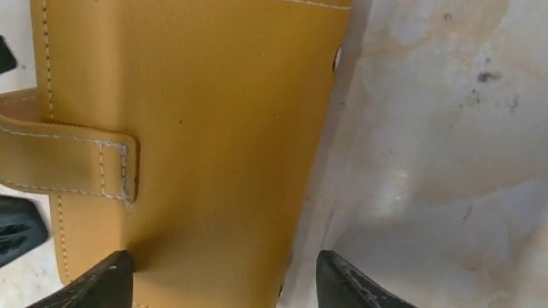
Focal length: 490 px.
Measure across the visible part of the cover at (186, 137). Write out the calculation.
Physical span ≈ 8.9 cm
Endpoints: (6, 92), (309, 169)
Apparent span = sqrt((309 - 6)^2 + (169 - 92)^2) = 313 px
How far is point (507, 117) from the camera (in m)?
0.116
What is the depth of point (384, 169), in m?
0.135
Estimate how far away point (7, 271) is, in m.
0.257
